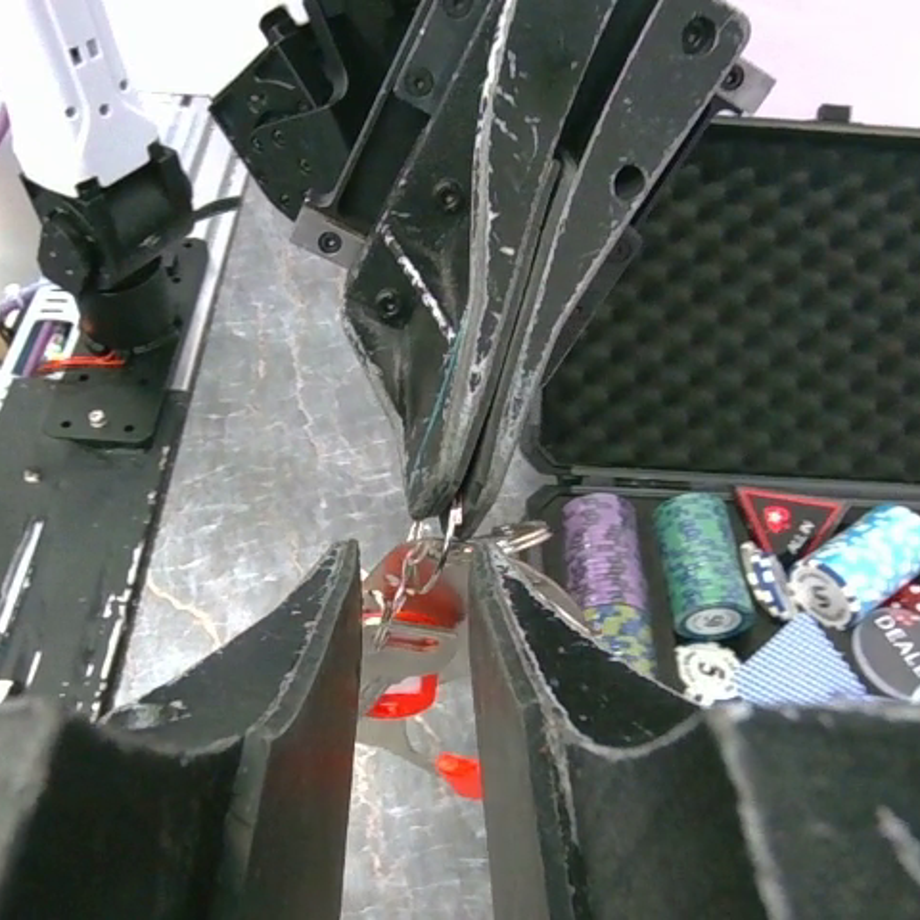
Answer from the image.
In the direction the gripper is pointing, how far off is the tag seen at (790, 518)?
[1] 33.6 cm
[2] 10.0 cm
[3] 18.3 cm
3
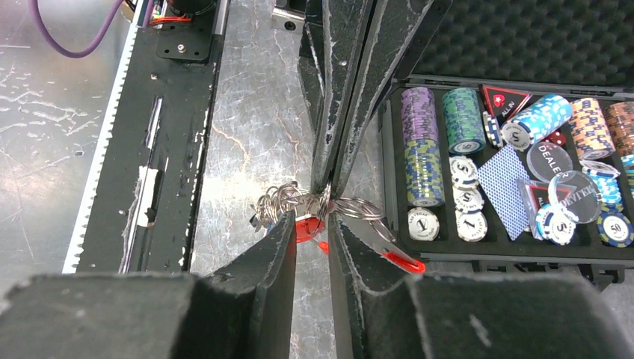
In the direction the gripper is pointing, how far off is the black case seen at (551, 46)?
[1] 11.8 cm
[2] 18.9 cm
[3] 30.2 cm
3
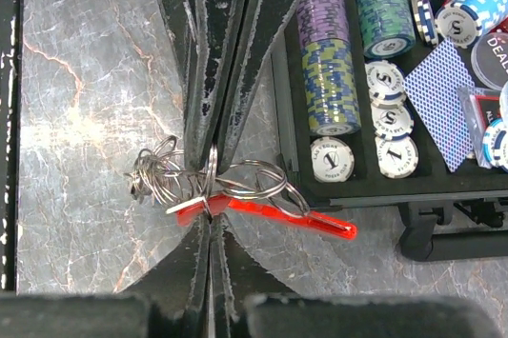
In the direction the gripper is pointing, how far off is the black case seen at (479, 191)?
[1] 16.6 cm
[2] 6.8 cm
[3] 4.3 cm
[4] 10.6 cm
4
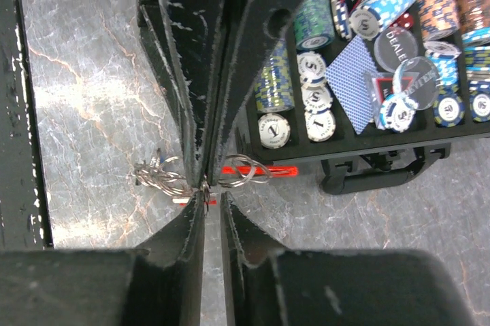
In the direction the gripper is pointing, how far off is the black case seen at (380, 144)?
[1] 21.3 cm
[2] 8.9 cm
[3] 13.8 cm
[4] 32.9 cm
3
